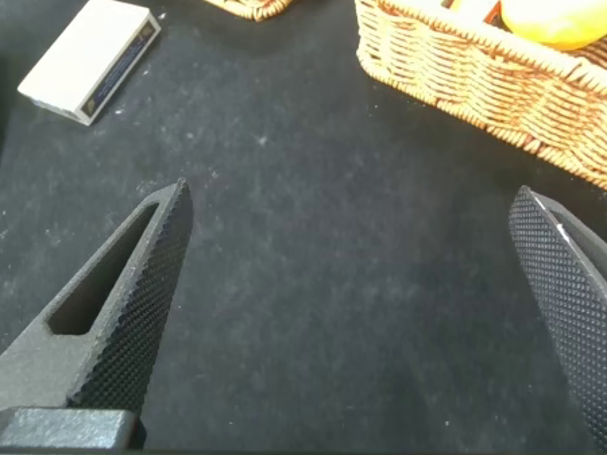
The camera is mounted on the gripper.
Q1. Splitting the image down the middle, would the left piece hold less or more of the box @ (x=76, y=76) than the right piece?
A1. More

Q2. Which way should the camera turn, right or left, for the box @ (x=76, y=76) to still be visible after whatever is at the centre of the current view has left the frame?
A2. Left

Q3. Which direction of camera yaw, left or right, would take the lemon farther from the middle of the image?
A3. Left

